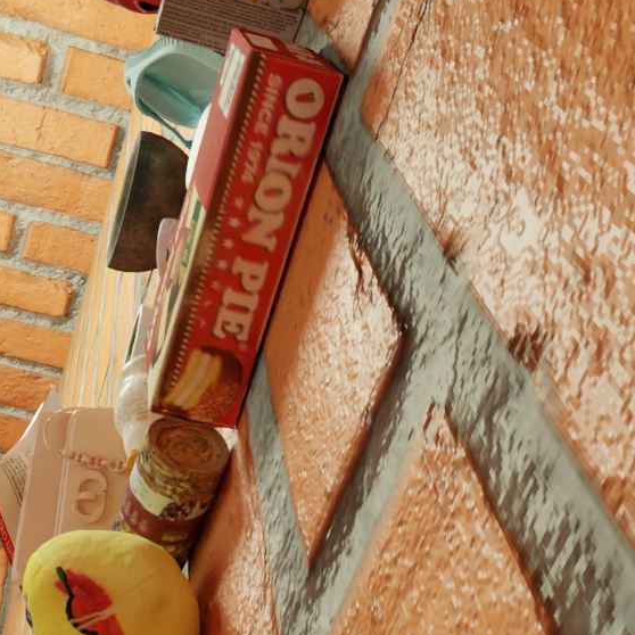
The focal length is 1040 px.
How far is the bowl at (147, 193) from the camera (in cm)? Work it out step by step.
Opposite edges: (165, 138), (131, 272)
True size ≈ 15.8 cm
Size in pixels = √((165 − 131)² + (272 − 138)²) = 138 px
Distance from the camera = focal length × true size / size in pixels = 1040 × 15.8 / 138 = 119.1 cm
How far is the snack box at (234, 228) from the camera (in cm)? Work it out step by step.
Opposite edges: (292, 41), (178, 418)
True size ≈ 25.4 cm
Size in pixels = √((292 − 178)² + (418 − 41)²) = 394 px
Distance from the camera = focal length × true size / size in pixels = 1040 × 25.4 / 394 = 67.0 cm
